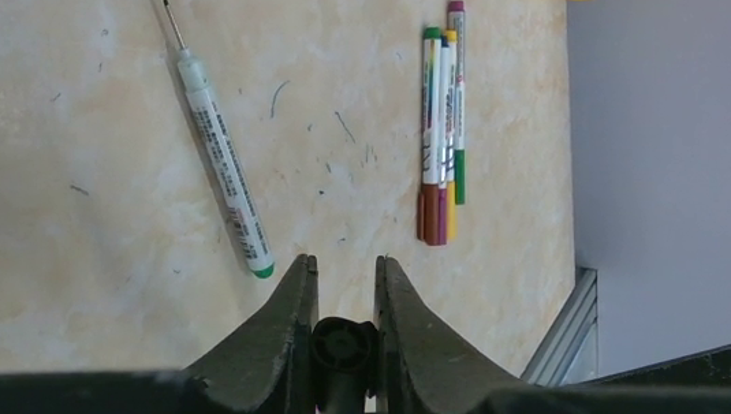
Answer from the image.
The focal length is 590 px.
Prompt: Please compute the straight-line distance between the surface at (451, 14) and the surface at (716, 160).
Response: About 0.411 meters.

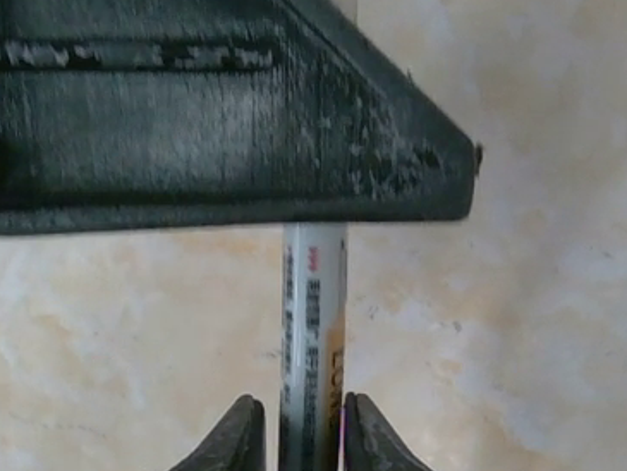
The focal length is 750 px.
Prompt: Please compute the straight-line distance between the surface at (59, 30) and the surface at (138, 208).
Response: About 0.027 meters.

